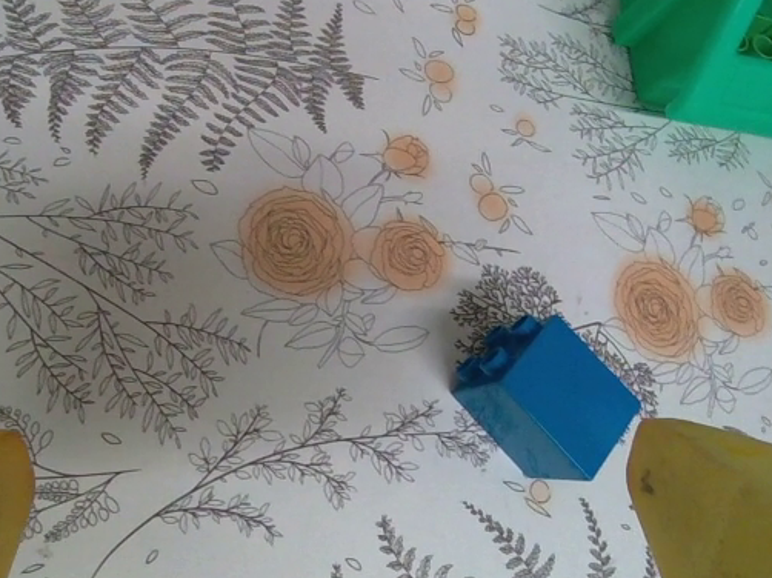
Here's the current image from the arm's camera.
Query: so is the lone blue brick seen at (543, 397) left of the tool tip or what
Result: No.
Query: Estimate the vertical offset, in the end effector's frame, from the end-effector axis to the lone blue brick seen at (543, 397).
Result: Down by 47 mm.
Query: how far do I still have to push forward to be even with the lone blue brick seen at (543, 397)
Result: 68 mm.
